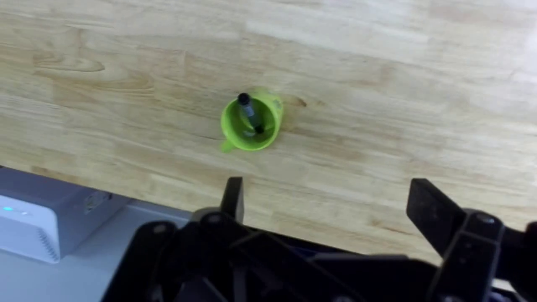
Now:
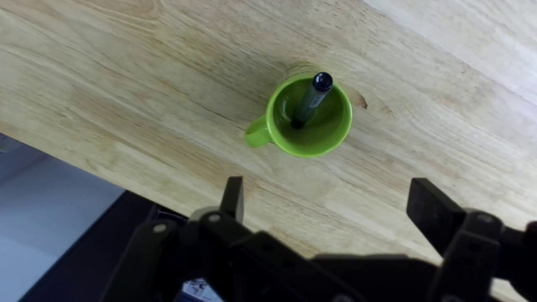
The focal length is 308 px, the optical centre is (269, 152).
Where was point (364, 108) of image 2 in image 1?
[304, 106]
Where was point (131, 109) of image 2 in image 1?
[153, 149]
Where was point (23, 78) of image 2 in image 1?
[86, 146]
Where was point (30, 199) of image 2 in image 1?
[117, 239]
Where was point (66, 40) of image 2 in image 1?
[105, 115]
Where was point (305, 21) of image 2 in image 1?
[242, 60]
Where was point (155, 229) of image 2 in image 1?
on the gripper
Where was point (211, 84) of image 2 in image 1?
[197, 119]
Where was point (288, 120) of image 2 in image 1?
[252, 128]
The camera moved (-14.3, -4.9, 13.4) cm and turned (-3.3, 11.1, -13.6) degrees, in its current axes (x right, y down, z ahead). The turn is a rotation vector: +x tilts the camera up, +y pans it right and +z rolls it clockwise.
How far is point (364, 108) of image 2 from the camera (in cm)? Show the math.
Match in image 1: (304, 106)
Lens distortion: small
Without the rotation = (304, 106) rotated by (3.3, -11.1, 13.6) degrees = (257, 91)
Disparity in x = 257 - 364 = -107 px
Pixels from centre = 257 - 269 = -12 px
Depth = (focal length * move right - pixels from centre * move ahead) / disparity = (308 * (-14.3) - (-12) * 13.4) / (-107) = (-4404.4 - (-160.8)) / (-107) = -4243.6 / (-107) = 39.7 cm
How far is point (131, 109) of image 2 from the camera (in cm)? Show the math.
Match in image 1: (153, 149)
Lens distortion: small
Without the rotation = (153, 149) rotated by (3.3, -11.1, 13.6) degrees = (85, 93)
Disparity in x = 85 - 131 = -46 px
Pixels from centre = 85 - 269 = -184 px
Depth = (focal length * move right - pixels from centre * move ahead) / disparity = (308 * (-14.3) - (-184) * 13.4) / (-46) = (-4404.4 - (-2465.6)) / (-46) = -1938.8 / (-46) = 42.1 cm
